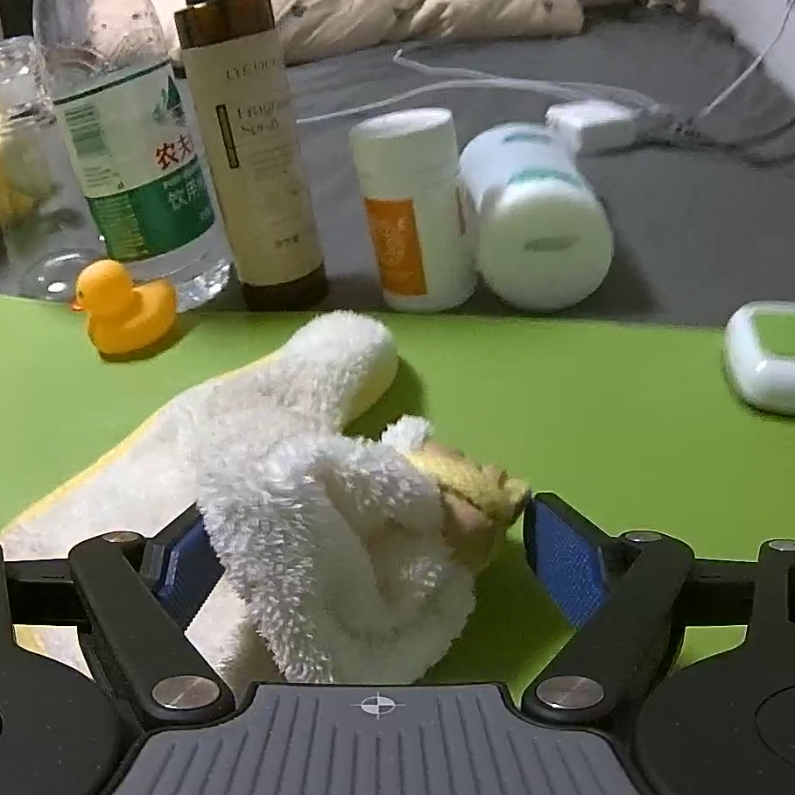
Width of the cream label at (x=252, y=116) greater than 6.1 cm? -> no
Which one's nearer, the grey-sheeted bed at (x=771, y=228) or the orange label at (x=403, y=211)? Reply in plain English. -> Of the grey-sheeted bed at (x=771, y=228) and the orange label at (x=403, y=211), nearest the camera position is the orange label.
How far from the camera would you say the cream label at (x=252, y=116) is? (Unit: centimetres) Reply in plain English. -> The z-distance from the camera to the cream label at (x=252, y=116) is 26.0 cm.
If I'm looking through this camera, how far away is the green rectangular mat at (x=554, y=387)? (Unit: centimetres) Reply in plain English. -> Measured from the camera, the green rectangular mat at (x=554, y=387) is 22.8 cm away.
